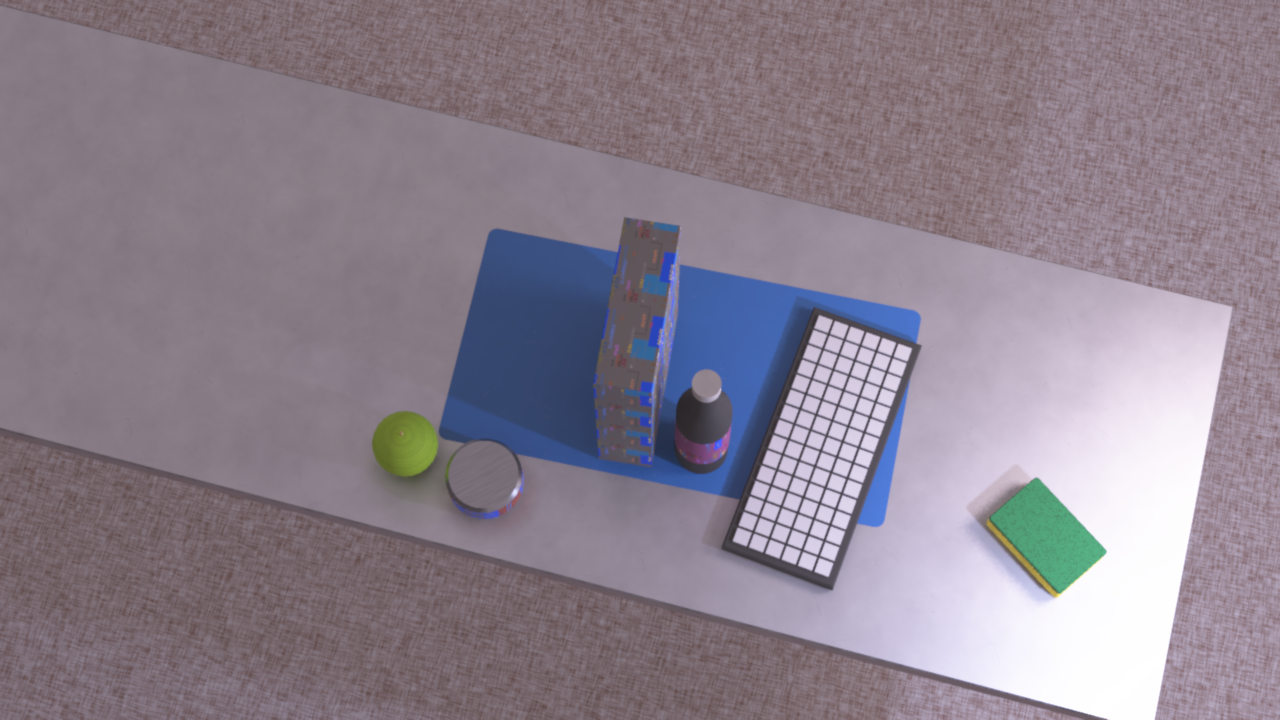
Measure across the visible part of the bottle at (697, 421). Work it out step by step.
Physical size ≈ 5.7 cm
Opposite edges: (676, 420), (730, 423)
Size in the image = sqrt((730 - 676)^2 + (423 - 420)^2) = 54 px
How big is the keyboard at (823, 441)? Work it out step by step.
Physical size ≈ 30.1 cm
Opposite edges: (776, 569), (867, 326)
Size in the image = sqrt((867 - 776)^2 + (569 - 326)^2) = 259 px
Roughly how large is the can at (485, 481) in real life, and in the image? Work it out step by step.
Physical size ≈ 8.8 cm
Opposite edges: (475, 440), (494, 517)
Size in the image = sqrt((494 - 475)^2 + (517 - 440)^2) = 79 px
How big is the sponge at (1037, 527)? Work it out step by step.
Physical size ≈ 11.2 cm
Opposite edges: (1011, 499), (1082, 575)
Size in the image = sqrt((1082 - 1011)^2 + (575 - 499)^2) = 104 px
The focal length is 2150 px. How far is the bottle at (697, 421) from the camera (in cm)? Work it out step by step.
Distance = focal length * physical size / size in the image = 2150 * 5.7 / 54 = 226.9 cm
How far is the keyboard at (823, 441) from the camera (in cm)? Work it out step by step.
Distance = focal length * physical size / size in the image = 2150 * 30.1 / 259 = 249.9 cm
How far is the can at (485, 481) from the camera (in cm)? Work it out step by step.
Distance = focal length * physical size / size in the image = 2150 * 8.8 / 79 = 239.5 cm
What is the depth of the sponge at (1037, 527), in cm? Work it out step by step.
Distance = focal length * physical size / size in the image = 2150 * 11.2 / 104 = 231.5 cm
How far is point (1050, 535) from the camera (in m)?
2.351
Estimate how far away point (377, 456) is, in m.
2.362
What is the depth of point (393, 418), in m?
2.361
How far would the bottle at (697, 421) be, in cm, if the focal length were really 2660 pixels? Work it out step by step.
Distance = focal length * physical size / size in the image = 2660 * 5.7 / 54 = 280.8 cm
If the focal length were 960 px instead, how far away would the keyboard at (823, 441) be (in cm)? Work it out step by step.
Distance = focal length * physical size / size in the image = 960 * 30.1 / 259 = 111.6 cm
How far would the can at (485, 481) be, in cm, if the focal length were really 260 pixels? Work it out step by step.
Distance = focal length * physical size / size in the image = 260 * 8.8 / 79 = 29.0 cm
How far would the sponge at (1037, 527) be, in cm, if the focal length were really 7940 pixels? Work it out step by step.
Distance = focal length * physical size / size in the image = 7940 * 11.2 / 104 = 855.1 cm
